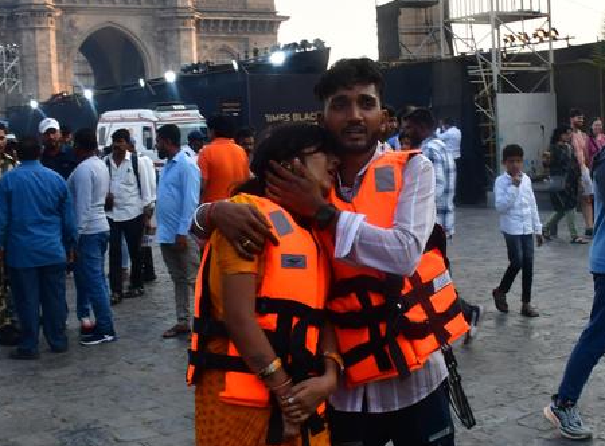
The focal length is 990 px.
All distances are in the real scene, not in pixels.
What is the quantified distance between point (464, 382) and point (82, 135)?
4412 millimetres

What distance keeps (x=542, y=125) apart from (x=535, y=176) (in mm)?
1041

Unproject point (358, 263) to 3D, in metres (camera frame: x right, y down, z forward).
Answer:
(0.15, 0.11, 2.62)

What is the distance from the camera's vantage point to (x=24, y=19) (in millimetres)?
55319

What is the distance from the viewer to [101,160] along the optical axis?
354 inches

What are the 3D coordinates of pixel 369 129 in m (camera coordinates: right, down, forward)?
(0.19, -0.26, 2.80)

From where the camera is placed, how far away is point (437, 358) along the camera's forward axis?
288cm

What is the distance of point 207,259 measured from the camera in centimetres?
256

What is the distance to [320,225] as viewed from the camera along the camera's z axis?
261 centimetres

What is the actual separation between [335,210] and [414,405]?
24.9 inches

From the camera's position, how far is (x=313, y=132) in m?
2.65

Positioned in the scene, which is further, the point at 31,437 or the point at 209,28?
the point at 209,28

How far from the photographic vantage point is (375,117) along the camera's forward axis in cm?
282

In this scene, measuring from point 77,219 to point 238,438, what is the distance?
6470mm

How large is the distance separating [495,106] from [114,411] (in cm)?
1359

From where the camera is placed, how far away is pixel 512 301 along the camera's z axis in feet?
29.9

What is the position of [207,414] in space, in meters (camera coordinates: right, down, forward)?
(-0.24, 0.49, 2.56)

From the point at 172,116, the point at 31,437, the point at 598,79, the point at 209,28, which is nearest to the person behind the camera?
the point at 31,437

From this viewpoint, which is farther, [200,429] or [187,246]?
[187,246]

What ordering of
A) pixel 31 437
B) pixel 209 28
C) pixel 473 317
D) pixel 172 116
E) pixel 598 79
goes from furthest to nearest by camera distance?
pixel 209 28 > pixel 172 116 > pixel 598 79 > pixel 473 317 > pixel 31 437

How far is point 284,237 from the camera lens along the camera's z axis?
2505 mm

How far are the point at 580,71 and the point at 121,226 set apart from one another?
1169 centimetres

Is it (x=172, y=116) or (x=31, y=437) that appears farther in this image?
(x=172, y=116)
